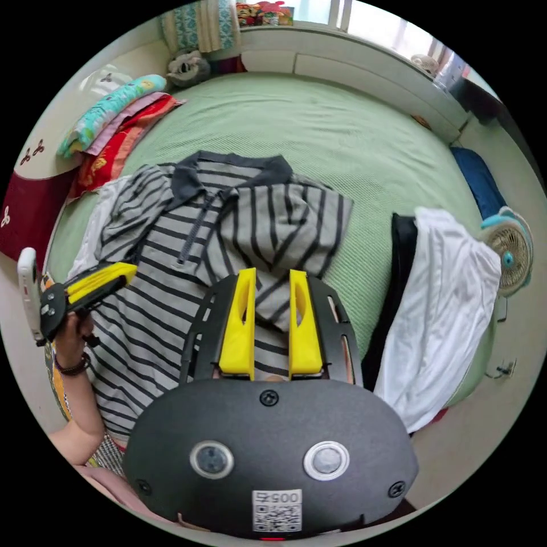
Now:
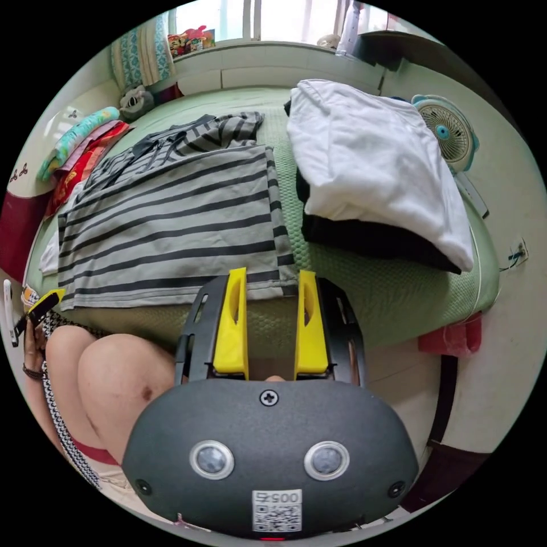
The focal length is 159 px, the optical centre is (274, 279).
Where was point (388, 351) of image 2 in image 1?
hidden
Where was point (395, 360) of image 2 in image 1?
hidden
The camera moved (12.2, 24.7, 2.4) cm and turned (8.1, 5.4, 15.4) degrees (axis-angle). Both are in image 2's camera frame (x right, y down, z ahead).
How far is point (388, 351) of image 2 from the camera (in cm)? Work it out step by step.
Match in image 1: hidden, so can't triangulate
Depth by eye ≈ 56.9 cm
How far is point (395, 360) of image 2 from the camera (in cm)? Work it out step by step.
Match in image 1: hidden, so can't triangulate
Depth by eye ≈ 55.4 cm
